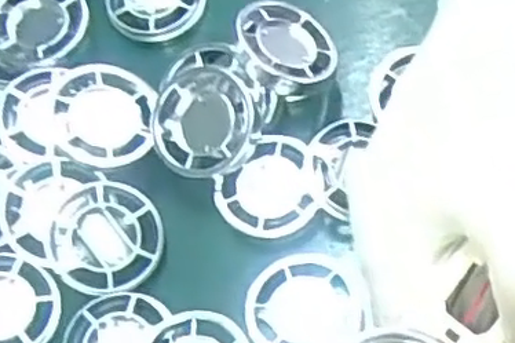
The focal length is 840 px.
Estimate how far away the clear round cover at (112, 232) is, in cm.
29.1
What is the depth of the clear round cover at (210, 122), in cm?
29.7
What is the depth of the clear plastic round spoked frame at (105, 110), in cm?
30.3
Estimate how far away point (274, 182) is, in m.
0.292
